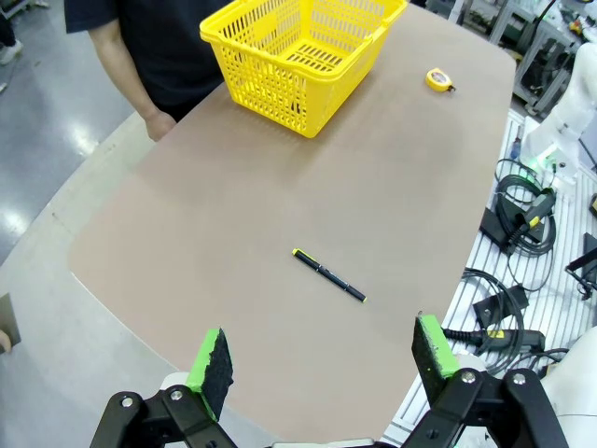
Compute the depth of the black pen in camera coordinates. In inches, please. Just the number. 20.1
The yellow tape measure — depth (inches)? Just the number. 27.5
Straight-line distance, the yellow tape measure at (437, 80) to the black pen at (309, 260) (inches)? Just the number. 21.1
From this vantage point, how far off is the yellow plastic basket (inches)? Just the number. 17.1
